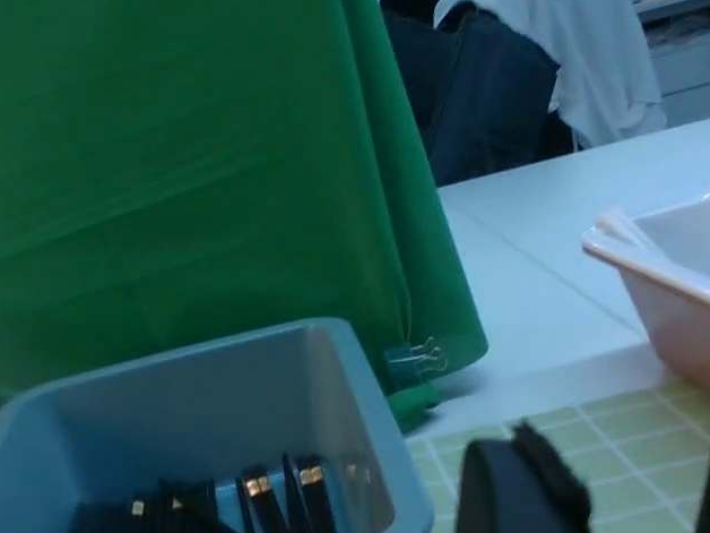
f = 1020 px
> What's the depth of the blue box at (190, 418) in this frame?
67.2 centimetres
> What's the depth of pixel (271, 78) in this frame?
65.8 centimetres
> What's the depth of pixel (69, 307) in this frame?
68.4 centimetres
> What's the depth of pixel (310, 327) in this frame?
66.8 centimetres
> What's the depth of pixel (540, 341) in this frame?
83.7 centimetres
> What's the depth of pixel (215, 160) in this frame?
66.8 centimetres
